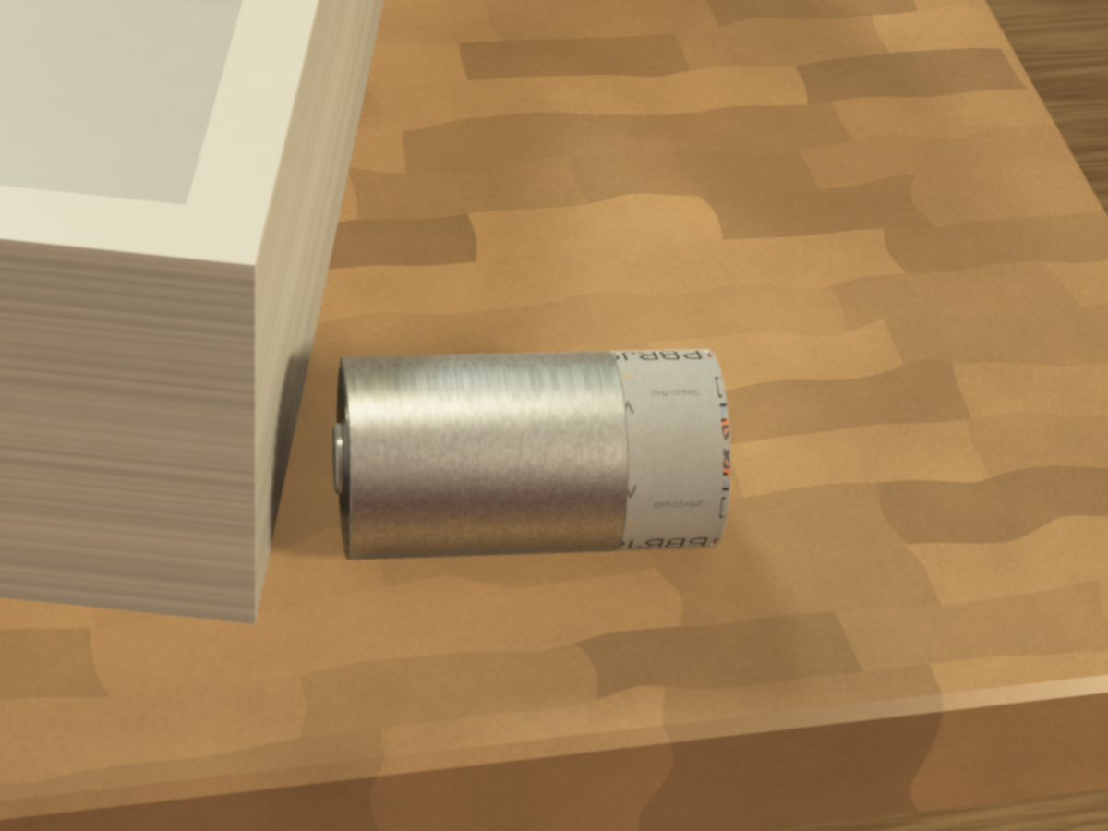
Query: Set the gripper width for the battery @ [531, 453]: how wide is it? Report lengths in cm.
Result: 3 cm
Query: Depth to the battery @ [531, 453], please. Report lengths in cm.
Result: 41 cm
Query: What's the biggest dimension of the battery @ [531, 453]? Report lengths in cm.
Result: 6 cm
